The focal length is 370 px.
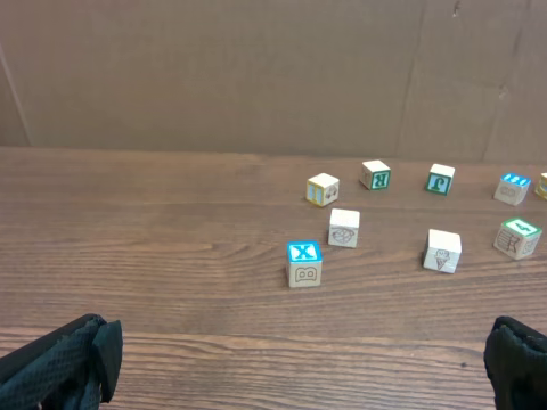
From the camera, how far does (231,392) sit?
0.257 m

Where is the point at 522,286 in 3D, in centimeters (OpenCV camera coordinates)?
(24.1, 7.9, 34.5)

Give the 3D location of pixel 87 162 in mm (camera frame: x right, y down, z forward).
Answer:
(-291, -67, 590)

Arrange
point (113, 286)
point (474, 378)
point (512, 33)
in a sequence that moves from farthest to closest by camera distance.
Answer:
point (512, 33)
point (113, 286)
point (474, 378)

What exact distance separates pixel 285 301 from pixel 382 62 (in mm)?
394

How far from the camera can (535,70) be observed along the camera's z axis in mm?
526

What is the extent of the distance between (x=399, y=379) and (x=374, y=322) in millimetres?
54

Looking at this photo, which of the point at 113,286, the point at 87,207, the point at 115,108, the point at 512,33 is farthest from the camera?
the point at 115,108

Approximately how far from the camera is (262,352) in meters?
0.286

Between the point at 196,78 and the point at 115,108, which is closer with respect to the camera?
the point at 196,78

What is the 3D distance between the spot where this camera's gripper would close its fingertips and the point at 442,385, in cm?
22.4

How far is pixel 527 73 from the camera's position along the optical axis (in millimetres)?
529

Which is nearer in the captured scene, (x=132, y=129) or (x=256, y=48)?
(x=256, y=48)

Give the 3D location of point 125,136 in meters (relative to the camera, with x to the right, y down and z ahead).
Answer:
(-0.255, -0.119, 0.652)

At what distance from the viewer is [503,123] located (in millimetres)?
569

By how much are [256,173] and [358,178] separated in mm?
151

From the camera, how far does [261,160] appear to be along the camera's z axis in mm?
597

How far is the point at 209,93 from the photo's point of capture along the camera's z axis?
59.7 cm

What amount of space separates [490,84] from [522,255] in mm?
293

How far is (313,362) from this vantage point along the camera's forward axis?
0.277 metres

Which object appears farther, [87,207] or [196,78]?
[196,78]

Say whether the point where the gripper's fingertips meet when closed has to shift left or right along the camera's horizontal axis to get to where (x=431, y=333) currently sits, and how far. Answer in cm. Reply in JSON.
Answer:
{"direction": "right", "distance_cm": 12.7}

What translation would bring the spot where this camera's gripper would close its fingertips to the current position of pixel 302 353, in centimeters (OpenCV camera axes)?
(1.9, 8.1, 18.9)

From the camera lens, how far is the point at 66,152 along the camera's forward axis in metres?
0.627

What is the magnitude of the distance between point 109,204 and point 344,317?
329 millimetres

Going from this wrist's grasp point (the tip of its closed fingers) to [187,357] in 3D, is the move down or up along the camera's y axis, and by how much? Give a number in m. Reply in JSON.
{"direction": "down", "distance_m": 0.081}

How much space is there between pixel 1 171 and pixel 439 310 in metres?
0.614
